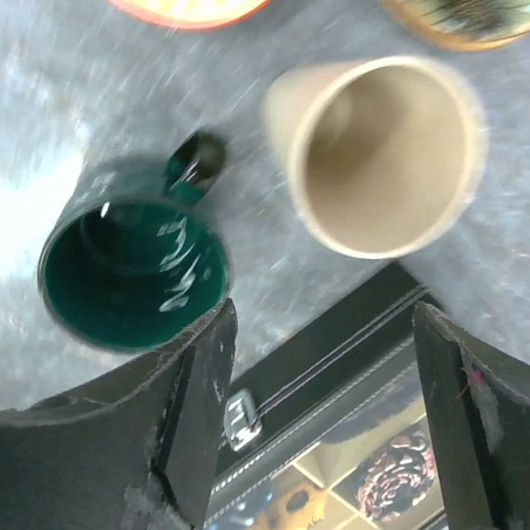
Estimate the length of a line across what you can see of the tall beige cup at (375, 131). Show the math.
Real size ≈ 8.7 cm
Edges: (367, 61), (391, 257)
Size in pixels = √((391 − 367)² + (257 − 61)²) = 197 px
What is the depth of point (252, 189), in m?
0.314
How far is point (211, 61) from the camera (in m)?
0.271
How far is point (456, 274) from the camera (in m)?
0.413
